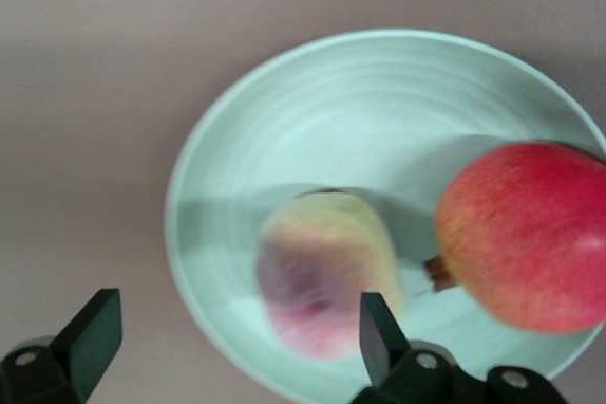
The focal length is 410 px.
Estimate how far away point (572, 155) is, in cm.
16.5
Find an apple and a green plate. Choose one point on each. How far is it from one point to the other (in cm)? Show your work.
Apple: at (327, 251), depth ~ 18.2 cm
Green plate: at (377, 113), depth ~ 20.4 cm
Gap in the image plane ~ 6.9 cm
Depth gap = 20.4 - 18.2 = 2.2 cm
Distance = sqrt(gap in the image plane**2 + depth gap**2) = sqrt(6.9**2 + 2.2**2) = 7.2 cm
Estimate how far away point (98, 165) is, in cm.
25.2
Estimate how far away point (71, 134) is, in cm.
25.0
